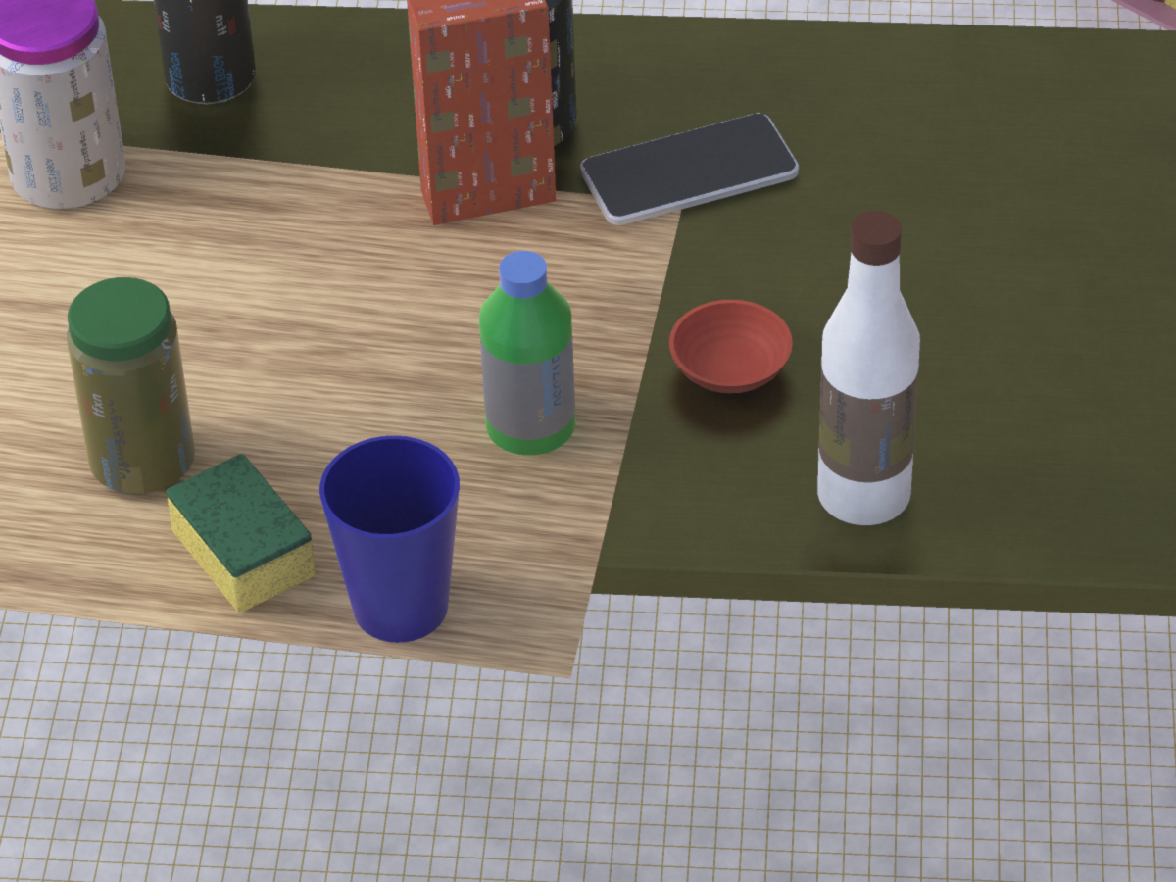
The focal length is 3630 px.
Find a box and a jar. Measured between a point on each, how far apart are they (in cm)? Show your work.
Box: at (482, 105), depth ≈ 245.7 cm
Jar: at (129, 385), depth ≈ 227.4 cm
Difference in the image plane ≈ 28.9 cm
Depth difference = 245.7 - 227.4 = 18.3 cm
Distance = √(difference in the image plane² + depth difference²) = √(28.9² + 18.3²) = 34.2 cm
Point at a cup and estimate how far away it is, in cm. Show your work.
Location: (393, 532)
Edges: (375, 437), (431, 632)
Size in pixels = √((431 - 375)² + (632 - 437)²) = 203 px
True size ≈ 12.8 cm
Distance from the camera = focal length · true size / size in pixels = 3630 · 12.8 / 203 = 228.9 cm
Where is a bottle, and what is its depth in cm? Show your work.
Location: (869, 383)
Edges: (821, 366), (917, 369)
Size in pixels = √((917 - 821)² + (369 - 366)²) = 96 px
True size ≈ 5.9 cm
Distance from the camera = focal length · true size / size in pixels = 3630 · 5.9 / 96 = 223.1 cm
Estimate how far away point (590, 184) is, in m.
2.539
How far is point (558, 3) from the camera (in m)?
2.485
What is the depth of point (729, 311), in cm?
243.2
